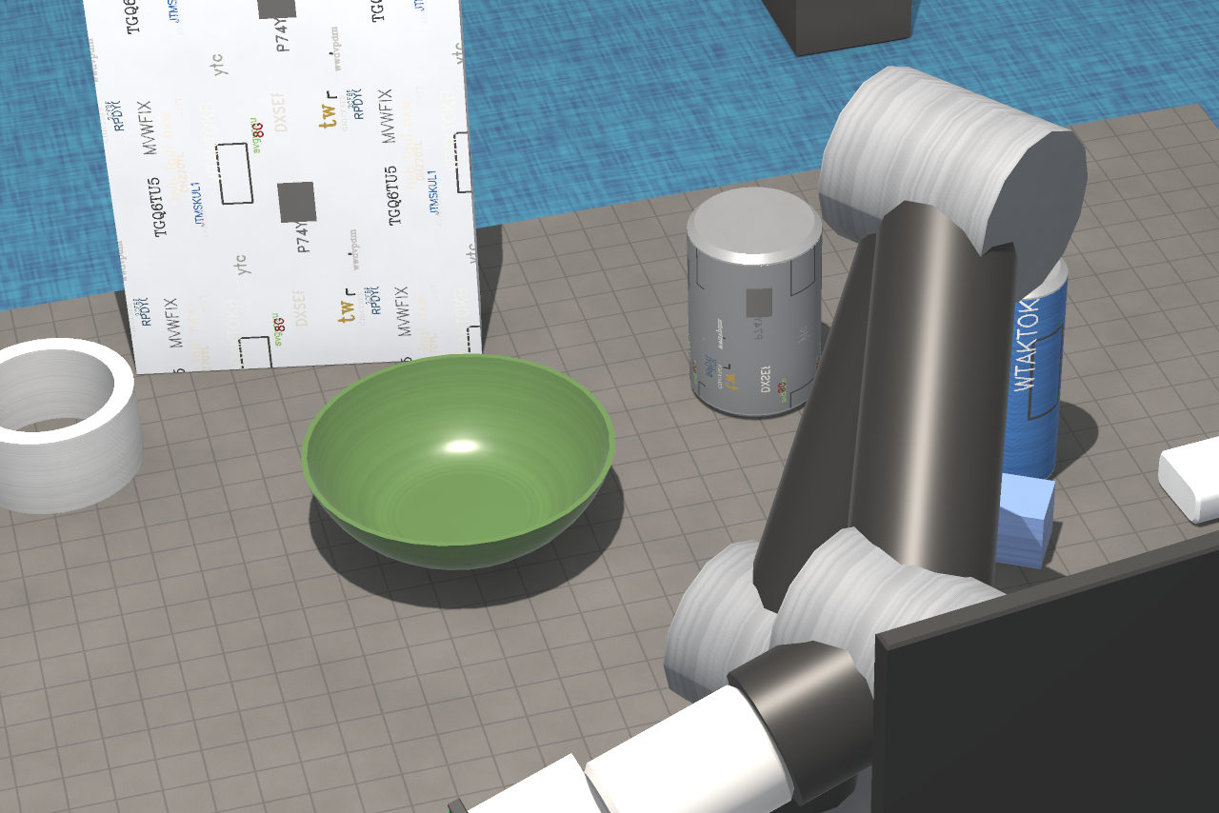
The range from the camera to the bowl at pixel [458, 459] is 1.81 metres.
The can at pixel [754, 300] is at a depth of 1.79 metres.
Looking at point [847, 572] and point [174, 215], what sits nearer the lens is point [847, 572].
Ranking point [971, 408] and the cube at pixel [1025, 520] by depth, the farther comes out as the cube at pixel [1025, 520].
